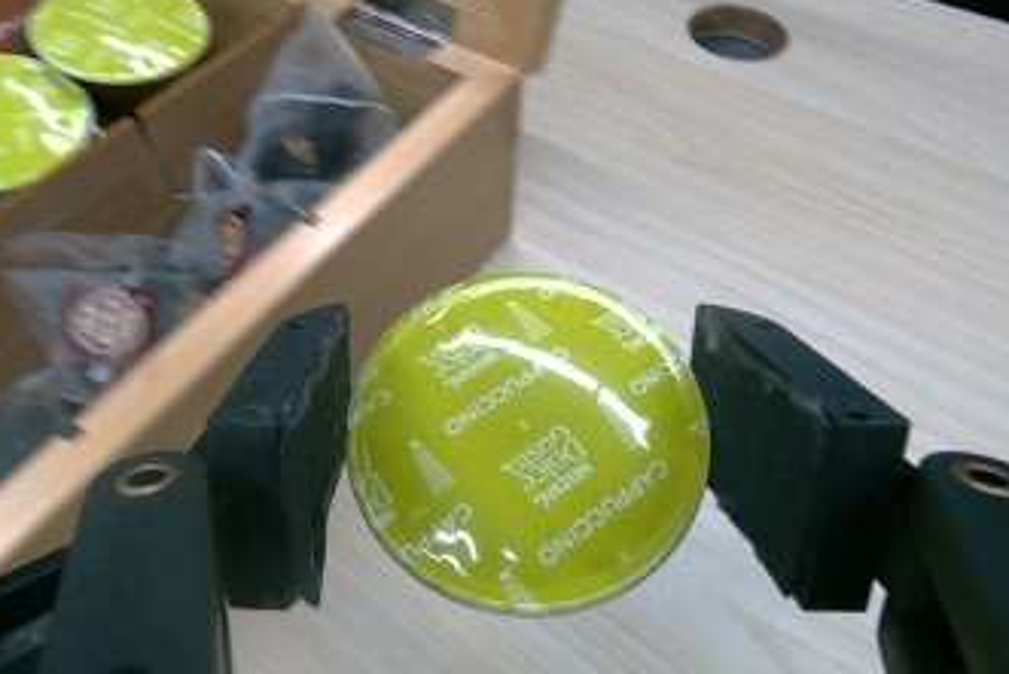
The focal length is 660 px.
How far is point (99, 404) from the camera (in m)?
0.136
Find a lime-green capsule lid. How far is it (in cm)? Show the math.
Location: (528, 452)
Edges: (352, 443), (708, 443)
Apparent size = 708 - 352 = 356 px
Physical size: about 4.5 cm
Depth = focal length * physical size / apparent size = 660 * 4.5 / 356 = 8.3 cm
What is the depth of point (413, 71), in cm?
20.7
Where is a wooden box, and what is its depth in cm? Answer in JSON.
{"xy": [416, 215], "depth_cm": 18.7}
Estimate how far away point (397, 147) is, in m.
0.179
